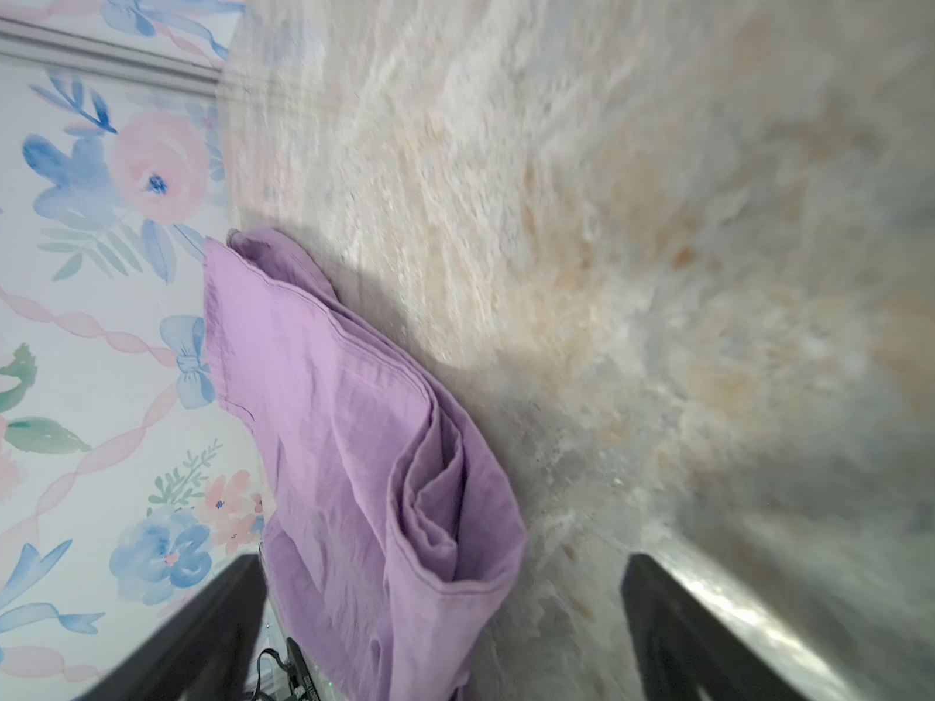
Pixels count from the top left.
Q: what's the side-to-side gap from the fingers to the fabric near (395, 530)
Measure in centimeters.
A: left by 2
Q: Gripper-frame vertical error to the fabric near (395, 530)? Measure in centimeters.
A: down by 2
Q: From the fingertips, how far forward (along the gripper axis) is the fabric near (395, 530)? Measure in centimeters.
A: 3
